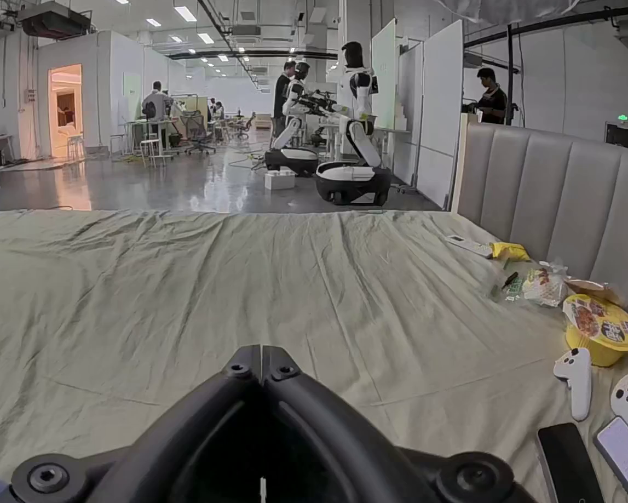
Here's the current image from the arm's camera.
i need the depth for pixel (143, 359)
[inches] 14.7 inches.
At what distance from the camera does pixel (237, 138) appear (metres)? 6.298 metres.
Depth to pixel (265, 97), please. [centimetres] 641.1 centimetres.
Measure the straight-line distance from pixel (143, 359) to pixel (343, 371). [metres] 0.276 metres.
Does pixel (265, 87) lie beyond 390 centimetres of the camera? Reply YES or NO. YES.
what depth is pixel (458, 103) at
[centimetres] 226.8 centimetres.
